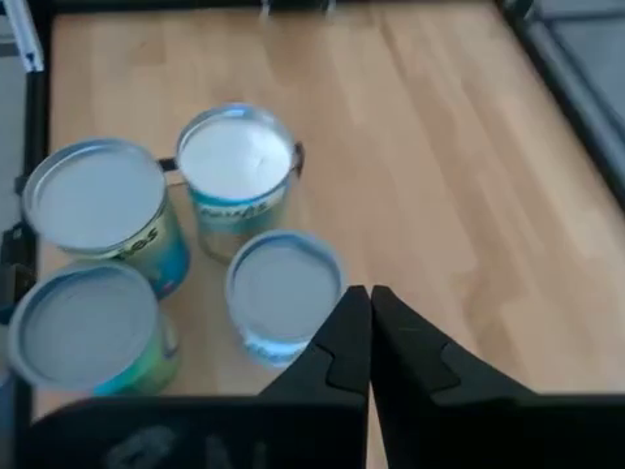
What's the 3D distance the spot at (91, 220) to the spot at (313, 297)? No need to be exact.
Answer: Approximately 121 mm.
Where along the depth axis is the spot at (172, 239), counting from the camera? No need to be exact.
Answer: Roughly 260 mm.
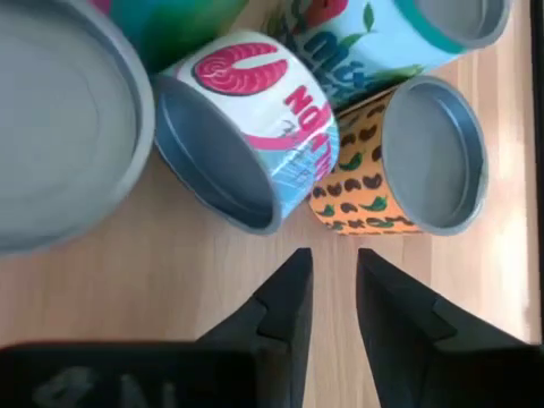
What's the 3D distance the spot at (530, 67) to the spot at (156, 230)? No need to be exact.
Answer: Approximately 681 mm.
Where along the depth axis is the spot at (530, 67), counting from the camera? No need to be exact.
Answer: Roughly 573 mm.
